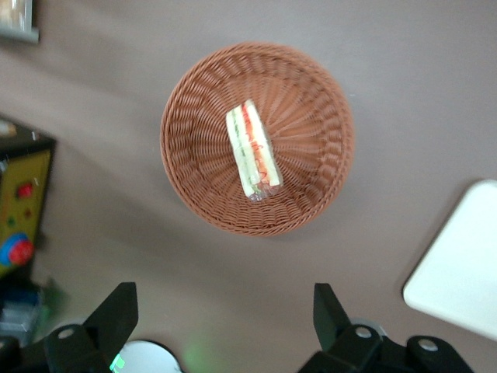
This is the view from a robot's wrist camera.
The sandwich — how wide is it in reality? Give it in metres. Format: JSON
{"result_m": 0.052}
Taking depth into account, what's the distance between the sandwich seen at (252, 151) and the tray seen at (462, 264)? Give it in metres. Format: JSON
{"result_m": 0.440}
